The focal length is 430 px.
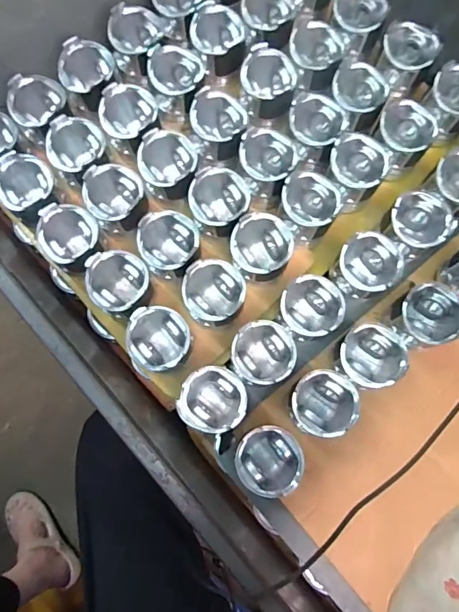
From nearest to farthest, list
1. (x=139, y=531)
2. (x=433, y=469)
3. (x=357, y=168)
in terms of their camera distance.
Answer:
(x=139, y=531) → (x=433, y=469) → (x=357, y=168)

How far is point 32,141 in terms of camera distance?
2.209 ft

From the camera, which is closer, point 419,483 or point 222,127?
point 419,483

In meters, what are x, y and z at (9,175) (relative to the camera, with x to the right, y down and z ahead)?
(-0.315, -0.185, 0.626)

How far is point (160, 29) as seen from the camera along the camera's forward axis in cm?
68.2

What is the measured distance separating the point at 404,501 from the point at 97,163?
62.9cm

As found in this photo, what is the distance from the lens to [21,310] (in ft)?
1.522

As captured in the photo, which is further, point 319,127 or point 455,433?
point 319,127

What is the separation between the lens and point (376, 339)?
57.2cm

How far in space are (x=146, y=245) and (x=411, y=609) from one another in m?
0.510

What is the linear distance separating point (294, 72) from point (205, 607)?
2.419 feet

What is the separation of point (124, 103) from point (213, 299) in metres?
0.322

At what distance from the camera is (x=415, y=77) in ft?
2.228

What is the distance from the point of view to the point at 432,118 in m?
0.640

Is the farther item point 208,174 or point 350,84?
point 350,84

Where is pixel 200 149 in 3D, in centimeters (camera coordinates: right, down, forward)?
(-4.2, -22.6, 64.4)

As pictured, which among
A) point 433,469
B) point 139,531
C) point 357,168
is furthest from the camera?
point 357,168

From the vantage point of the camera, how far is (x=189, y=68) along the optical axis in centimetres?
67.1

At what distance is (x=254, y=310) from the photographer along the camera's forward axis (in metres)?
0.642

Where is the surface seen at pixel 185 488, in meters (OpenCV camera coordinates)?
(-0.045, 0.185, 0.427)

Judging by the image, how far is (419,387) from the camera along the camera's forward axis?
59.7 cm

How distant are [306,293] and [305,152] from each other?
0.686 feet

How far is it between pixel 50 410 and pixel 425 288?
888mm
